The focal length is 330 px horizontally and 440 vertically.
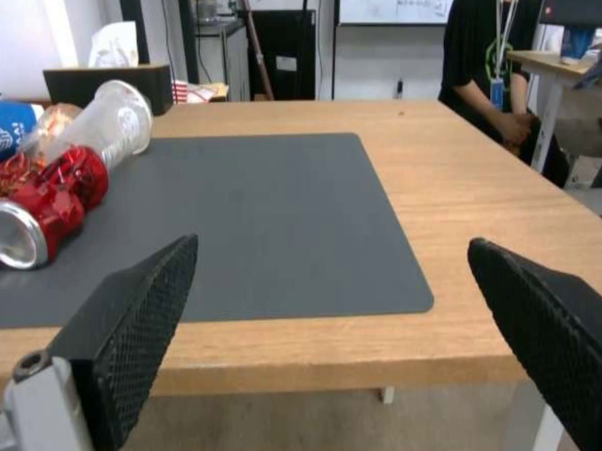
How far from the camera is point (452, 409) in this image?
1.03 meters

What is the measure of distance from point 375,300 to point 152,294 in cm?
20.8

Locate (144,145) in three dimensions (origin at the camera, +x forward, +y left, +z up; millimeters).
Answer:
(513, 244, 94)

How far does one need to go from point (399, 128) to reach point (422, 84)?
8.142 ft

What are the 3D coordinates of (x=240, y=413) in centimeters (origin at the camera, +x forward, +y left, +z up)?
(103.8, 19.2, -44.9)

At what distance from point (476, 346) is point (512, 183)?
0.27 meters

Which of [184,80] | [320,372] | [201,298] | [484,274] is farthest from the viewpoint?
[184,80]

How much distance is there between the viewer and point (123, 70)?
0.67 m

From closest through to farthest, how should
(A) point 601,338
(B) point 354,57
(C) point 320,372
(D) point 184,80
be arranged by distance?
(A) point 601,338 < (C) point 320,372 < (D) point 184,80 < (B) point 354,57

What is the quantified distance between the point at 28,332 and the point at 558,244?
1.533 feet

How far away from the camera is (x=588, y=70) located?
0.94 m

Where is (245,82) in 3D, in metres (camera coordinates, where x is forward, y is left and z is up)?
(2.497, 0.422, 0.808)

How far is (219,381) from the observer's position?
0.737 feet

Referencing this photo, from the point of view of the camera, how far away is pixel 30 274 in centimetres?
29.9

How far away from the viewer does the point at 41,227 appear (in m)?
0.29

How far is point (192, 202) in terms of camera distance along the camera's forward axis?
1.318 feet

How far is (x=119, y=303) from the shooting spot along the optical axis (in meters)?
0.08

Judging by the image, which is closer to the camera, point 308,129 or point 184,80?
point 308,129

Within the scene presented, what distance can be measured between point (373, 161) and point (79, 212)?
1.228 ft

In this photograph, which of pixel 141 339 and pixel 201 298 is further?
pixel 201 298

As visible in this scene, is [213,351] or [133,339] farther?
[213,351]

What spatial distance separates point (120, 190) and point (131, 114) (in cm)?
10.0

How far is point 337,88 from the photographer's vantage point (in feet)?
9.20
